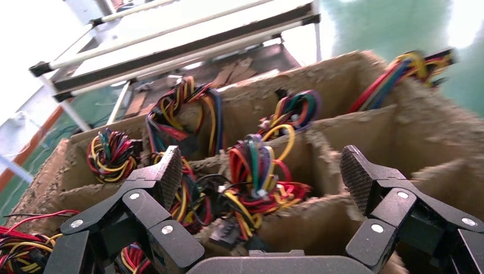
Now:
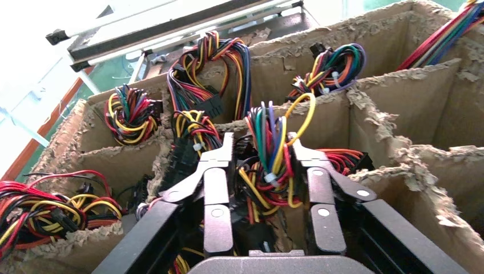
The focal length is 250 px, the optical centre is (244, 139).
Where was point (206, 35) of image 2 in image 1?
[182, 81]
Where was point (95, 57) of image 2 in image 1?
[78, 88]
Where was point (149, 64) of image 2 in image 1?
[134, 92]
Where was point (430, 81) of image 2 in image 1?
[374, 123]
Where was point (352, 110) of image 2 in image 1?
[311, 147]
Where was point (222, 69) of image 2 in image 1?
[197, 110]
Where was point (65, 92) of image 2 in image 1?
[46, 119]
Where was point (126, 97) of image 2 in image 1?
[108, 140]
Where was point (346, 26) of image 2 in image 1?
[305, 73]
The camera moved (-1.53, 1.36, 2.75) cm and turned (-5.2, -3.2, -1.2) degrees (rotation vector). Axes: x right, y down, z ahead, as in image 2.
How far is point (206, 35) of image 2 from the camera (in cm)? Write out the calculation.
In image 1: (182, 81)
Lens distortion: small
Corrected for the turn = (182, 81) rotated by (5.2, 3.2, 1.2) degrees = (197, 56)
Shift in y = 56 − 35 = 21 px
Pixels from centre = 56 − 139 = -83 px
Depth = (focal length × move down − pixels from centre × move ahead) / shift = (250 × 1.36 − (-83) × 2.75) / 21 = (340 − (-228.25)) / 21 = 568.25 / 21 = 27.1 cm
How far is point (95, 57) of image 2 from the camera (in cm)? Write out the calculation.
In image 1: (78, 88)
Lens distortion: small
Corrected for the turn = (78, 88) rotated by (5.2, 3.2, 1.2) degrees = (95, 63)
Shift in y = 63 − 57 = 6 px, too small to triangulate
Estimated depth ≈ 93.6 cm
